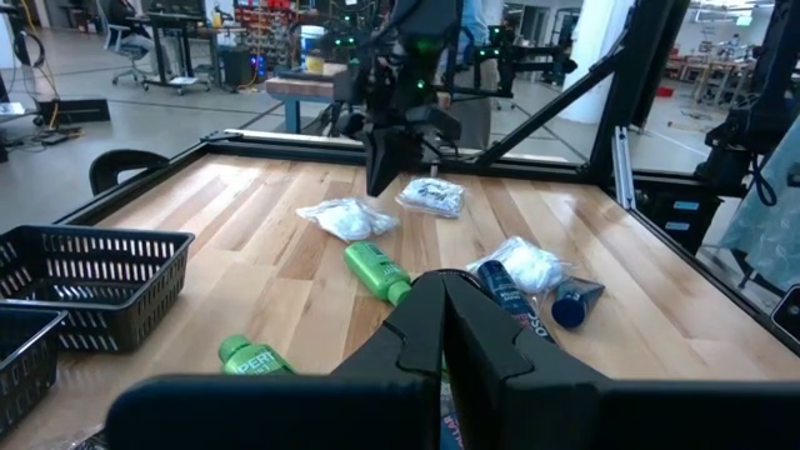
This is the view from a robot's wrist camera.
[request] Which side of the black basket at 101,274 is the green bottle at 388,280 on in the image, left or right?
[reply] right
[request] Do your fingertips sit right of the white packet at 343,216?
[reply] yes
